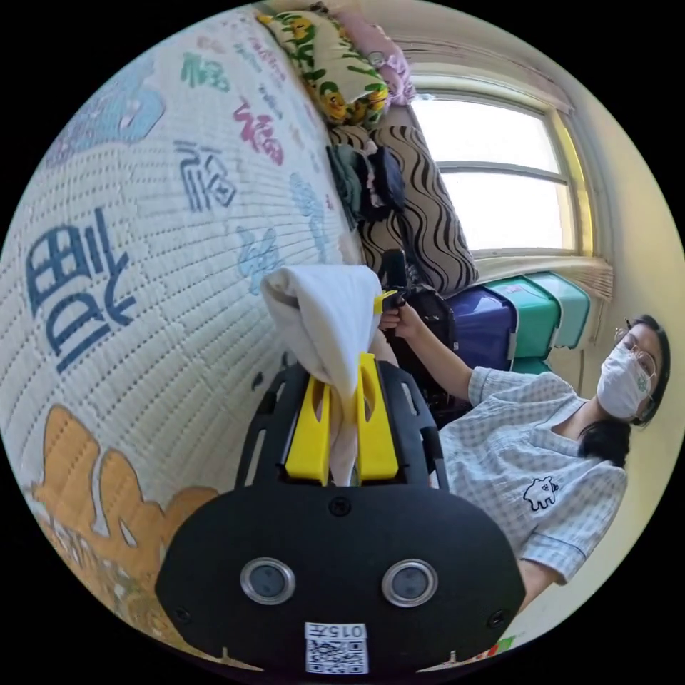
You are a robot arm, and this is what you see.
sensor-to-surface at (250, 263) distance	16.5 cm
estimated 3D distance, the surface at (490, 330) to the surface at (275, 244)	106.0 cm
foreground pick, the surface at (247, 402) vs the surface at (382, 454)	the surface at (382, 454)
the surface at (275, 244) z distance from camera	20.4 cm
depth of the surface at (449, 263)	100.0 cm
